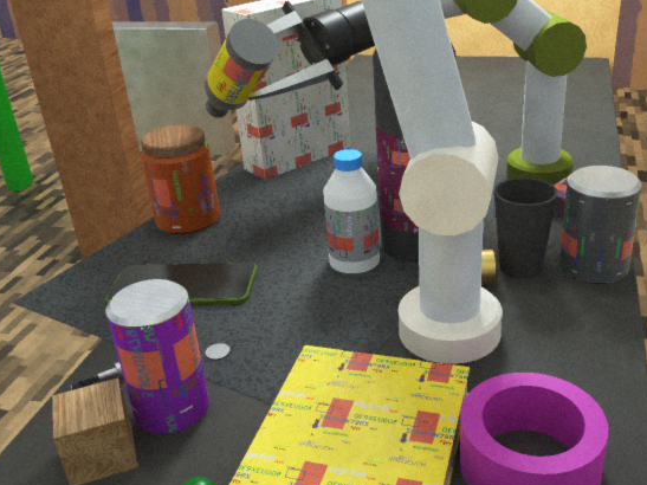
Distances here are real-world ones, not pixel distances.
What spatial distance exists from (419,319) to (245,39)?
366 millimetres

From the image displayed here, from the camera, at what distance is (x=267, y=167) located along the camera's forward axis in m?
1.078

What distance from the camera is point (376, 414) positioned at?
595 mm

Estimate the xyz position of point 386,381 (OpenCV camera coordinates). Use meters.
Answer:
(0.054, 0.119, 0.629)

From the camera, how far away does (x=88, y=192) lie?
2224 mm

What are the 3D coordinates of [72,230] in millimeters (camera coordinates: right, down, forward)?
(-927, -46, 2754)

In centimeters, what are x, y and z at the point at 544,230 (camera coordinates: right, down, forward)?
(23.5, -1.3, 77.3)

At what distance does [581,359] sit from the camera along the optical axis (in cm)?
68.1

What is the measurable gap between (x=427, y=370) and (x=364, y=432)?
0.090 m

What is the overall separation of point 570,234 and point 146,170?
514 mm

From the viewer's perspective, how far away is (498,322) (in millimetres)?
689

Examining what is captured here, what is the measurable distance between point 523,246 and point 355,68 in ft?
2.832

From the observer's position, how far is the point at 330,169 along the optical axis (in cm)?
109.9

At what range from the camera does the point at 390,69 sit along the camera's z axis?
58.7cm

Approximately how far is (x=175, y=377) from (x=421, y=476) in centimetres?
21.6

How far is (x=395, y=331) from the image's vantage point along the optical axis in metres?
0.740

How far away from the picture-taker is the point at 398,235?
84.3cm

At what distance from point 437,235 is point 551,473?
225 mm
